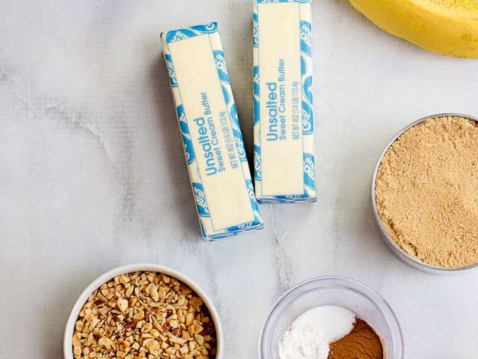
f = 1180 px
- Report the longest visible dimension of the butter stick at pixel x=210, y=131.
- 11.8cm.
- The butter stick at pixel x=210, y=131 width?
- 3.3cm.
- need distance the white ceramic bowl at pixel x=70, y=333 to the butter stick at pixel x=210, y=131
- 13.2cm.
- Looking at this photo, what's the depth of the butter stick at pixel x=210, y=131?
- 65.8cm.
- From where this photo was taken, how far away is the white ceramic bowl at pixel x=70, y=333?
- 63.7cm.
